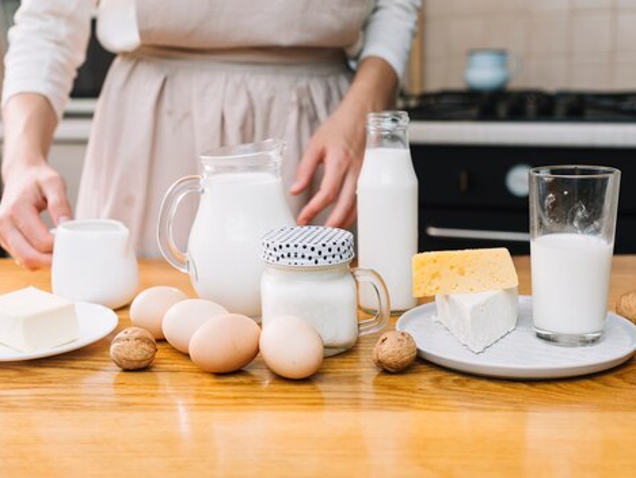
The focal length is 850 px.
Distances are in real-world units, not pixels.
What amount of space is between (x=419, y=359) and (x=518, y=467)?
8.0 inches

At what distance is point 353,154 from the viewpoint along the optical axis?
3.60 feet

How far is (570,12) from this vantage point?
2.38 m

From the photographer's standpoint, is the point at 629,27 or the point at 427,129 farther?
the point at 629,27

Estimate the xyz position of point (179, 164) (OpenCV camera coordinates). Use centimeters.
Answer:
(-22, -12, 134)

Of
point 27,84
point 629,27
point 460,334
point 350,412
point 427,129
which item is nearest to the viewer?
point 350,412

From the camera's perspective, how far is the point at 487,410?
24.5 inches

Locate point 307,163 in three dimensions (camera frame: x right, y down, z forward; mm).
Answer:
(-14, -95, 1062)

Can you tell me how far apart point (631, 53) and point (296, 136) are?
1.42 m

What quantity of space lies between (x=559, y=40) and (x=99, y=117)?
1.52 metres

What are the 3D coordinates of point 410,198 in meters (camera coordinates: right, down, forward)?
(0.09, -0.04, 0.86)

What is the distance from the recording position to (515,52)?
246 centimetres

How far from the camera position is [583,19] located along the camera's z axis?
93.4 inches

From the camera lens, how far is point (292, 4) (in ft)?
4.01

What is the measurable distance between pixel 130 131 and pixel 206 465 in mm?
865

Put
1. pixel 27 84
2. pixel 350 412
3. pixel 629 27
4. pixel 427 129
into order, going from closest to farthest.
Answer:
pixel 350 412
pixel 27 84
pixel 427 129
pixel 629 27

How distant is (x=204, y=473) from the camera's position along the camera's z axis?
0.54m

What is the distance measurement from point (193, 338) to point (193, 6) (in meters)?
0.64

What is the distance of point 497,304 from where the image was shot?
2.42 ft

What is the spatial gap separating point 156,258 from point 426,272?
0.61 meters

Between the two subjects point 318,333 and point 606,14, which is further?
point 606,14

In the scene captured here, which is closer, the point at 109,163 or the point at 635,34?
the point at 109,163

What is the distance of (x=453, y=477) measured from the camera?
526 mm
